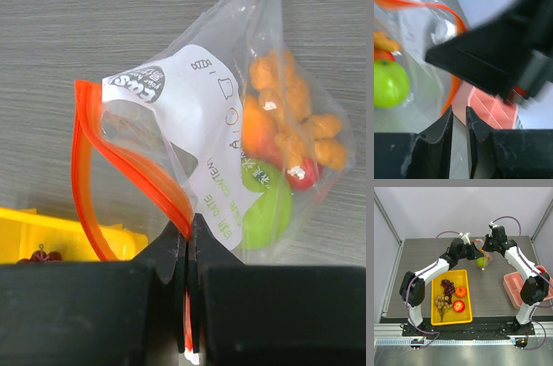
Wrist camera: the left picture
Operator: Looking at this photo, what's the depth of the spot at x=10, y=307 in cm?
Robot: Roughly 3.3 centimetres.
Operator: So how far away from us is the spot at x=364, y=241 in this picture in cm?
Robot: It's about 30.1 centimetres away.
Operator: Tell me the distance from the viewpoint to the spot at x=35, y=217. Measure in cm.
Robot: 38.1 centimetres or so.
